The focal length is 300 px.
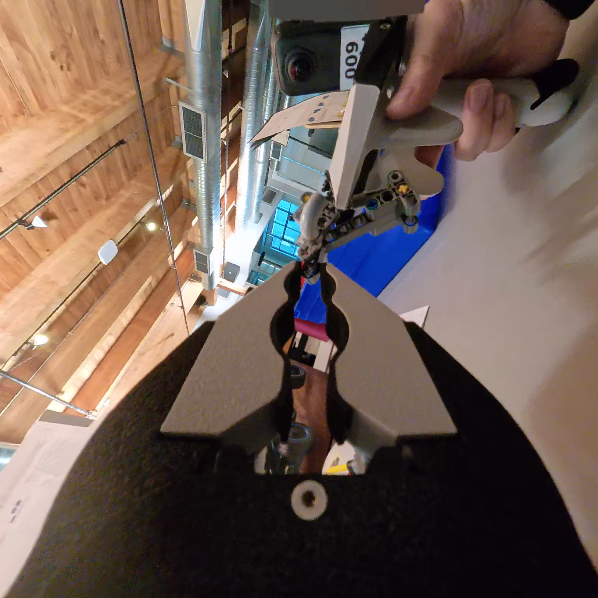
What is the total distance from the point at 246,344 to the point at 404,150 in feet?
0.554

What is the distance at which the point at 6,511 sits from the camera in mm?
497

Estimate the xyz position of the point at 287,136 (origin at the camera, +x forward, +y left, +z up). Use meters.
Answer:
(3.536, 0.120, 1.945)

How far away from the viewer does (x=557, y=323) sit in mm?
126

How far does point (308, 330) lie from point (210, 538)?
631 millimetres

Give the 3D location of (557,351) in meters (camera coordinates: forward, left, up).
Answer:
(0.121, -0.110, -0.022)

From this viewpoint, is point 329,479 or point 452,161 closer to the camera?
point 329,479

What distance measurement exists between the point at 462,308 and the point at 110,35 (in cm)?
417.4

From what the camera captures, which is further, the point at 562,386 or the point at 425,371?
the point at 562,386

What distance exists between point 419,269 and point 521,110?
6.27 inches

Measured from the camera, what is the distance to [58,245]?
3.397 m

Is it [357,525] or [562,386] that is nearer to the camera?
[357,525]

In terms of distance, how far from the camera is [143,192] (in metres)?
4.058

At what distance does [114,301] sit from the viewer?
452.2 centimetres

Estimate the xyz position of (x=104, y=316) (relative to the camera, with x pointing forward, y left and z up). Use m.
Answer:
(4.392, 2.773, -0.241)

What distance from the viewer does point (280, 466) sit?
0.346 m

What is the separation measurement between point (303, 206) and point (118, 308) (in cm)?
509.6

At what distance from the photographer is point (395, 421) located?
0.066 m

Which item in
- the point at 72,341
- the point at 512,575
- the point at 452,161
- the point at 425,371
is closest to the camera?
the point at 512,575

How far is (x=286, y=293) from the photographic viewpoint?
4.38 inches

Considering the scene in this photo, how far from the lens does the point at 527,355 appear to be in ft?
0.443

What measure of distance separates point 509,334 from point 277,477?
0.151 metres

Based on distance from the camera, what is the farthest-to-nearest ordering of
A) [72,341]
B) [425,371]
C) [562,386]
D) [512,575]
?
[72,341] > [562,386] > [425,371] > [512,575]
